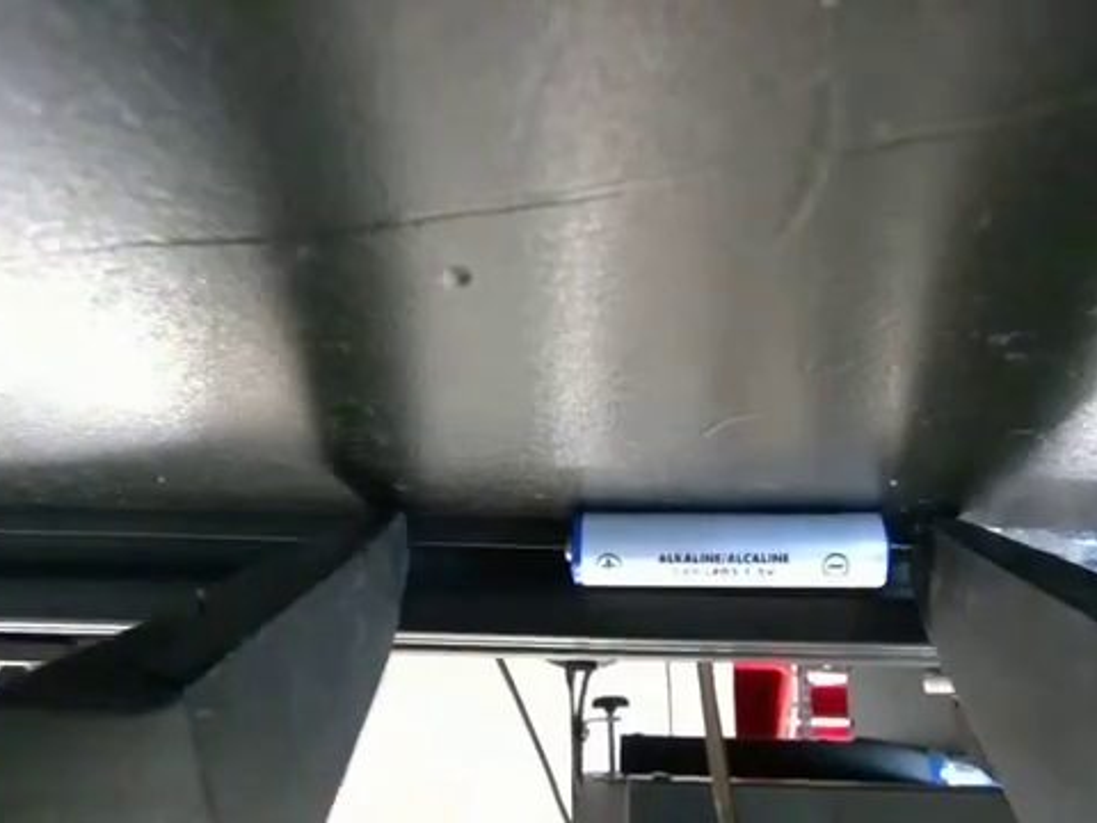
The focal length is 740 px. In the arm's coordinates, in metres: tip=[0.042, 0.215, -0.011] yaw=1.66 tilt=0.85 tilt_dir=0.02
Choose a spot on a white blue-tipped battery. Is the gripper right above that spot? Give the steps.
White blue-tipped battery: pixel (631, 549)
Spot straight below the gripper: (664, 546)
Error right in the picture: about -0.006 m
Error up in the picture: about 0.005 m
Picture right, in the arm's axes = (cos(yaw), sin(yaw)) = (cos(1.66), sin(1.66)) = (-0.089, 0.996)
Picture up, in the arm's axes = (-sin(yaw), cos(yaw)) = (-0.996, -0.089)
Move = error right * picture right + error up * picture up = -0.006 * (-0.089, 0.996) + 0.005 * (-0.996, -0.089) = (-0.004, -0.006) m
Goal = tip + move = (0.042, 0.215) + (-0.004, -0.006) = (0.038, 0.209) m
Distance to move = sqrt((-0.004)^2 + (-0.006)^2) = 0.007 m
Lined up (within 0.02 m)? 0.007 < 0.02, so yes
